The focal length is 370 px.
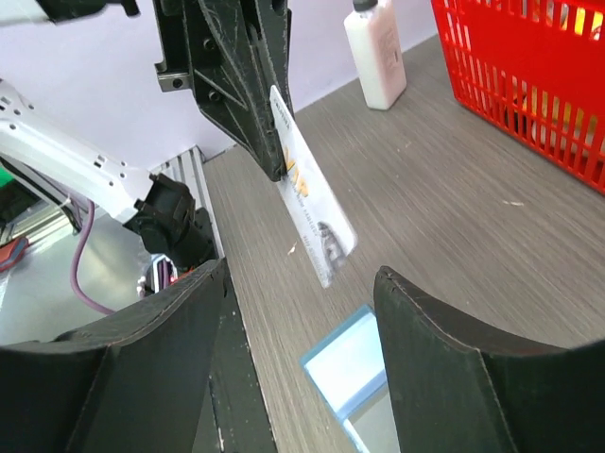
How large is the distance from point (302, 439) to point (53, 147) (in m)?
0.41

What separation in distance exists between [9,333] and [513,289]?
79.6 centimetres

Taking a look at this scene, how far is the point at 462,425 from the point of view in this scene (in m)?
0.07

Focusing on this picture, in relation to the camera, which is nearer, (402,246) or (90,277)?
(402,246)

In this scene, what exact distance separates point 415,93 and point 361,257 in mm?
337

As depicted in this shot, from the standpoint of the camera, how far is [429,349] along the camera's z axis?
0.08 m

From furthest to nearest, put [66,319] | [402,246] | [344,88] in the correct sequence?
[344,88] → [66,319] → [402,246]

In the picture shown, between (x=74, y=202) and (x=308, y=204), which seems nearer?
(x=308, y=204)

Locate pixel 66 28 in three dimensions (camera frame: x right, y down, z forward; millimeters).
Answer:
(-383, -319, 591)

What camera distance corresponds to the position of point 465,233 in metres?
0.45

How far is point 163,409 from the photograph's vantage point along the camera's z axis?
0.09m

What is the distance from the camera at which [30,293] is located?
70.0 centimetres

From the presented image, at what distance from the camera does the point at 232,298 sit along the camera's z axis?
51.8 centimetres

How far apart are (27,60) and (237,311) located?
0.54 metres

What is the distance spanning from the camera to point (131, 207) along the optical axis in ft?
1.49

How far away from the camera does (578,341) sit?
0.34 meters

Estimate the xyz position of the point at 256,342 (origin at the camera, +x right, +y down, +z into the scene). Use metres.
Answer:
(-0.059, 0.146, 0.464)

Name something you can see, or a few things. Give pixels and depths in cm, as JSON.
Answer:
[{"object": "white bottle", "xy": [376, 47], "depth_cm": 55.9}]
